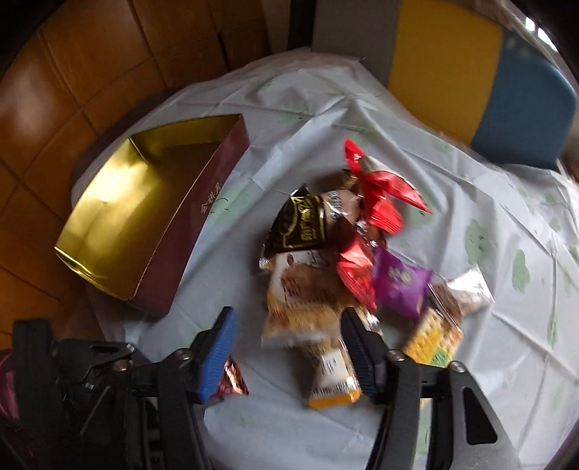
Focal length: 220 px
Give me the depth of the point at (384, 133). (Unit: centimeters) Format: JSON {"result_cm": 27.8}
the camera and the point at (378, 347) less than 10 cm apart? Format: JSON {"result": true}
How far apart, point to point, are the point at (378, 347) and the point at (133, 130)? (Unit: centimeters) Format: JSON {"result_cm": 72.0}
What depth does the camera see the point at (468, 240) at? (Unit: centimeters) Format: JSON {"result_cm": 20.1}
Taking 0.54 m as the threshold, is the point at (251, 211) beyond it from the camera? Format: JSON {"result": false}
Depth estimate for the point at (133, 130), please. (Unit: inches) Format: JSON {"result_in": 17.8}
